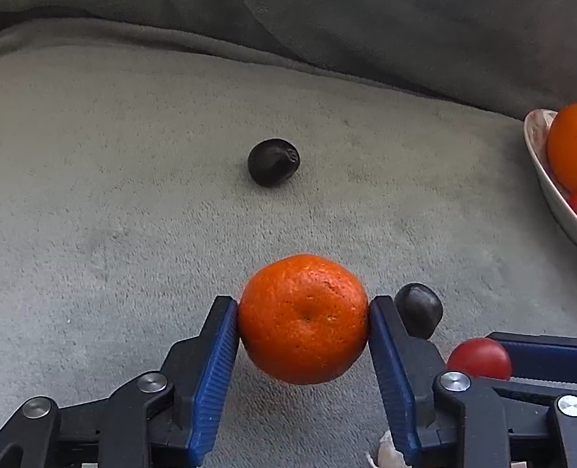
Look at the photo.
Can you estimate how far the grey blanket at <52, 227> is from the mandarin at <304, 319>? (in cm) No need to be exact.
12 cm

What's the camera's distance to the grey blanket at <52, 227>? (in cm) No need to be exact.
15 cm

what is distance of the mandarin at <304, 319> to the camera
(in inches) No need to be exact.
4 in

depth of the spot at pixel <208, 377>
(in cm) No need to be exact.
9 cm

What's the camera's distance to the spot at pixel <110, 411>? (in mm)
71 mm

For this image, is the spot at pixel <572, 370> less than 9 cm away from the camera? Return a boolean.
False

